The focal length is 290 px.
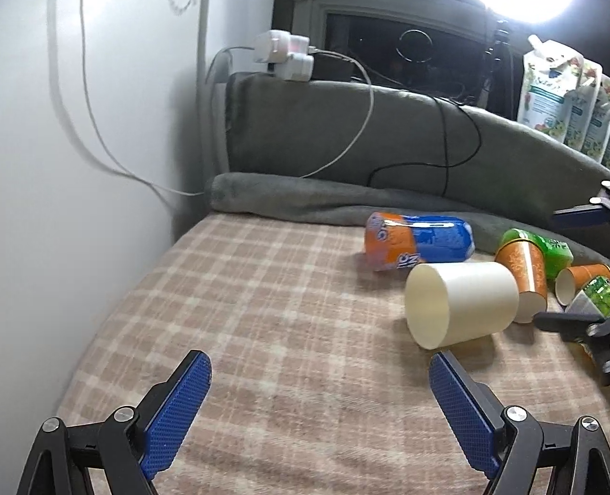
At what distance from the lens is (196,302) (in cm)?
26.7

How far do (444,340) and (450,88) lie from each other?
112.5 cm

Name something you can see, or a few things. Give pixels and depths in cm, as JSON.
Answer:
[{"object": "grey cushion", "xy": [374, 132], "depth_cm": 38.1}, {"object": "cream cup", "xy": [462, 302], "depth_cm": 19.8}, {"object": "plaid blanket", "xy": [278, 337], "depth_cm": 23.8}, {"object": "orange-and-blue packet", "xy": [416, 244], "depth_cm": 29.0}]

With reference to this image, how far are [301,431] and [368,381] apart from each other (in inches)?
2.58

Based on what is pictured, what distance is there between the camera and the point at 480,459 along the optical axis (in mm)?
55

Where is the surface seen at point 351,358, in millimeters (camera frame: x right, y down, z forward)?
(37, 89, 222)

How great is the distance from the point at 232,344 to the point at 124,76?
317 mm

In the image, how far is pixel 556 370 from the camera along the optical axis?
198 mm

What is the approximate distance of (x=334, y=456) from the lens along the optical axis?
0.498ft

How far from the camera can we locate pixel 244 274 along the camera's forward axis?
307 millimetres

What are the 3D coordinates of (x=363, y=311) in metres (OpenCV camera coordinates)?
(0.055, 0.060, 0.269)

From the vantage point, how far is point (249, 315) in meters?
0.26

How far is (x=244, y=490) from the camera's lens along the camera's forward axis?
0.13 meters

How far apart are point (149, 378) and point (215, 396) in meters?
0.06

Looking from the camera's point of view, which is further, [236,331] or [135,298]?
[135,298]

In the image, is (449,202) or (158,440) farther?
(449,202)

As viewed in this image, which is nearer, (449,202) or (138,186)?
(138,186)

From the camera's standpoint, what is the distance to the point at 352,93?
360mm
